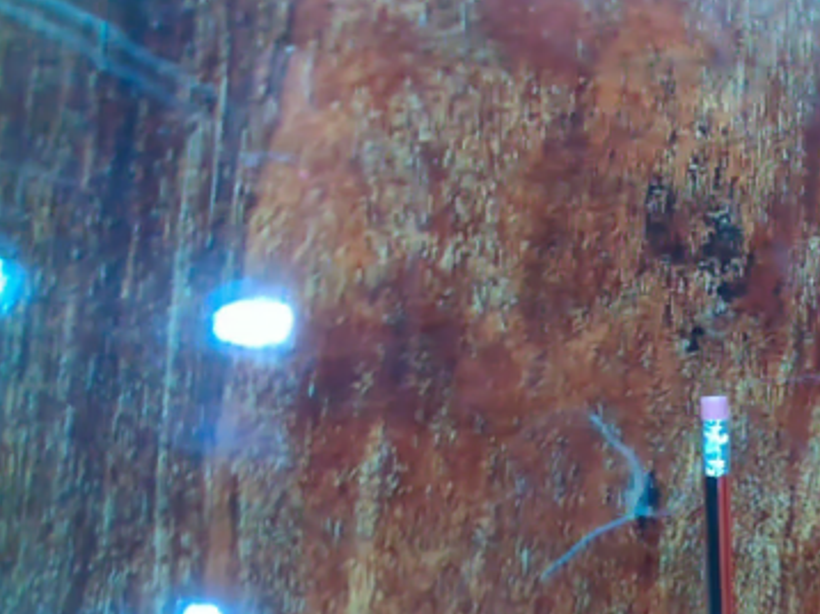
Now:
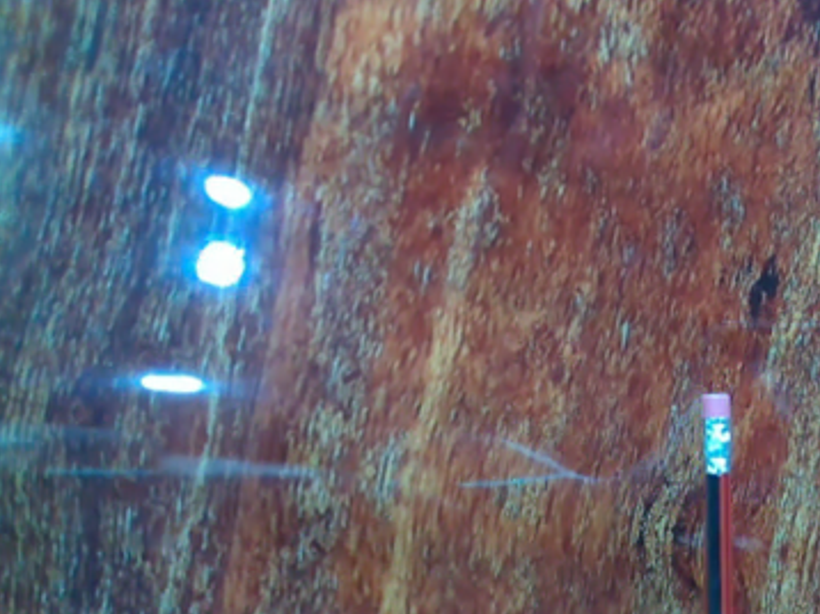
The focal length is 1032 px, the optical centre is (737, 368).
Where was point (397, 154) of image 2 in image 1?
[300, 422]
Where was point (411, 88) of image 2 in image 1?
[307, 360]
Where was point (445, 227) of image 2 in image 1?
[350, 484]
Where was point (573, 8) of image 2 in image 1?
[445, 269]
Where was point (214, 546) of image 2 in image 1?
out of view
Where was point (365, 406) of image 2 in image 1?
out of view
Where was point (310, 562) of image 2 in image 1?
out of view
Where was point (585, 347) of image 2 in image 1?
[489, 575]
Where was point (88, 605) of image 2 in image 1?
out of view
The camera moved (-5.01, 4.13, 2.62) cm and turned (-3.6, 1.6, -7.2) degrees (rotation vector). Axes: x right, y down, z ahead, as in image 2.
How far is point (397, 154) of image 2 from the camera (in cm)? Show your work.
In image 1: (300, 422)
Lens distortion: small
Corrected for the turn = (300, 422) rotated by (3.6, -1.6, 7.2) degrees = (266, 300)
Shift in y = 300 − 154 = 146 px
Pixels from centre = 300 − 368 = -68 px
Depth = (focal length × move down − pixels from centre × move ahead) / shift = (1032 × 4.13 − (-68) × 2.62) / 146 = (4262.16 − (-178.16)) / 146 = 4440.32 / 146 = 30.4 cm
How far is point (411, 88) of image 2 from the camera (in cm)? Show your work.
In image 1: (307, 360)
Lens distortion: small
Corrected for the turn = (307, 360) rotated by (3.6, -1.6, 7.2) degrees = (280, 238)
Shift in y = 238 − 88 = 150 px
Pixels from centre = 238 − 368 = -130 px
Depth = (focal length × move down − pixels from centre × move ahead) / shift = (1032 × 4.13 − (-130) × 2.62) / 150 = (4262.16 − (-340.6)) / 150 = 4602.76 / 150 = 30.7 cm
